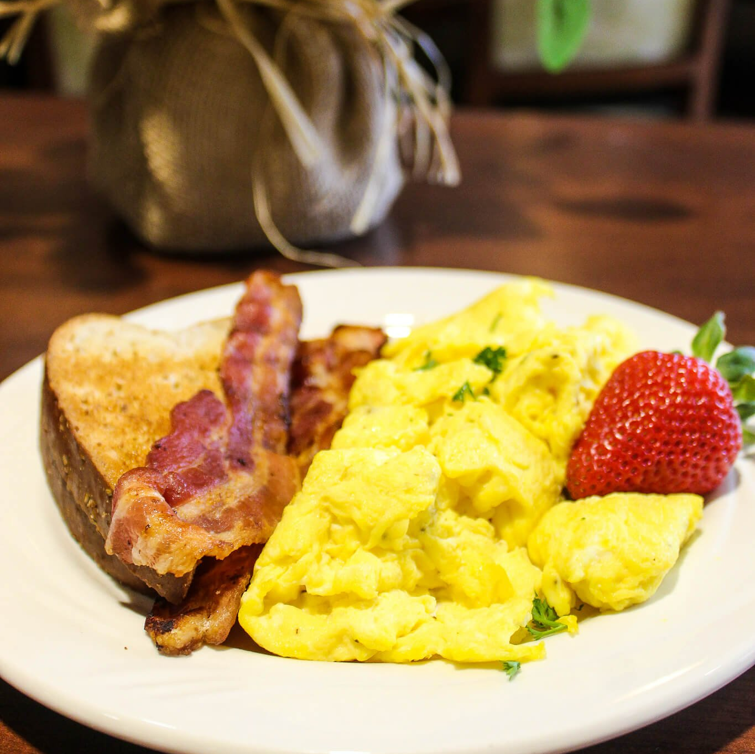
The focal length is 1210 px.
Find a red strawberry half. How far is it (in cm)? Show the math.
Location: (657, 430)
Edge pixels: (566, 474), (731, 393)
Size in the image = √((731 − 566)² + (474 − 393)²) = 184 px
Actual size ≈ 5.2 cm
Distance = focal length × actual size / size in the image = 1210 × 5.2 / 184 = 34.2 cm
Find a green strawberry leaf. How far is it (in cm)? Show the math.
Location: (709, 337)
Edge pixels: (698, 358), (722, 312)
Size in the image = √((722 − 698)² + (358 − 312)²) = 52 px
Actual size ≈ 1.6 cm
Distance = focal length × actual size / size in the image = 1210 × 1.6 / 52 = 37.2 cm
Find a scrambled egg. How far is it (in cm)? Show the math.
Location: (461, 499)
Edge pixels: (272, 650), (631, 352)
Size in the image = √((631 − 272)² + (650 − 352)²) = 467 px
Actual size ≈ 12.4 cm
Distance = focal length × actual size / size in the image = 1210 × 12.4 / 467 = 32.1 cm
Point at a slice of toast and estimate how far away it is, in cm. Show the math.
Location: (115, 418)
Edge pixels: (95, 561), (134, 325)
Size in the image = √((134 − 95)² + (561 − 325)²) = 239 px
Actual size ≈ 7.0 cm
Distance = focal length × actual size / size in the image = 1210 × 7.0 / 239 = 35.4 cm
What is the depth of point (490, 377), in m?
0.354
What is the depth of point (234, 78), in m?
0.485
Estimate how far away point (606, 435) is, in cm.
33.8
